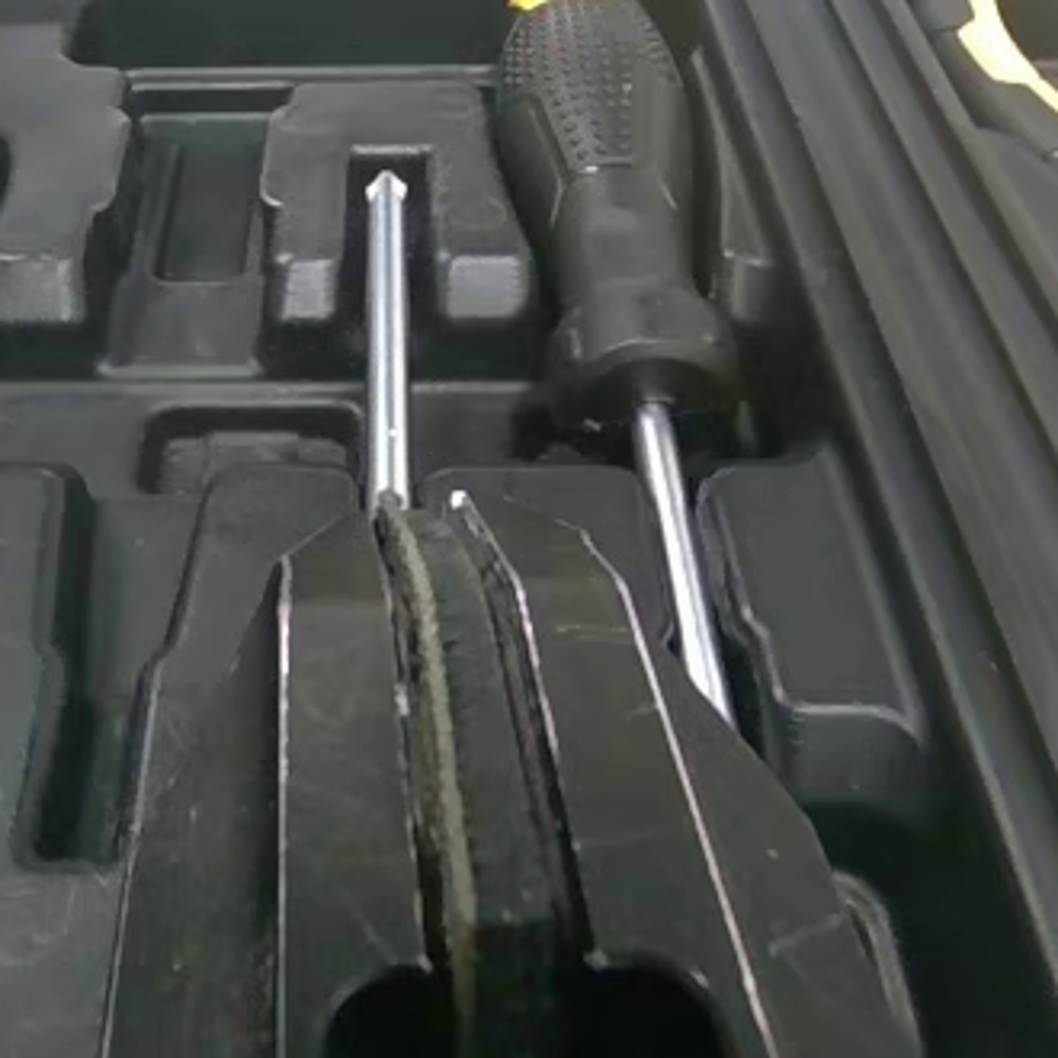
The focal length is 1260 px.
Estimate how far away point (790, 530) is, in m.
0.12
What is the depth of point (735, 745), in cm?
7.1
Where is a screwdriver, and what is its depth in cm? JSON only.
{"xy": [594, 113], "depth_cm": 15.6}
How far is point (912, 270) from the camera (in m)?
0.13
